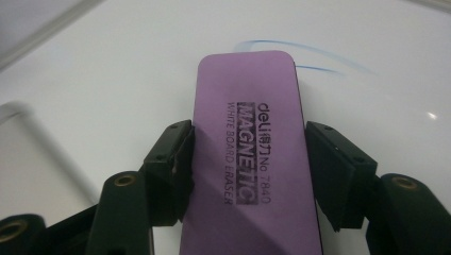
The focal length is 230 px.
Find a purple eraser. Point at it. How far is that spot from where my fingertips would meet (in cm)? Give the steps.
Where the fingertips would meet: at (243, 140), depth ≈ 11.2 cm
Purple eraser: at (251, 215), depth ≈ 7.7 cm
Ahead = object depth - fingertip depth = 7.7 - 11.2 = -3.5 cm
Right of the fingertips ≈ 0.0 cm
Down from the fingertips ≈ 2.3 cm
Straight-line distance = √(ahead² + right² + down²) = √((-3.5)² + 0.0² + 2.3²) = 4.2 cm
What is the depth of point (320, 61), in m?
0.150
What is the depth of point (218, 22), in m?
0.179
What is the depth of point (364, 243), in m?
0.100
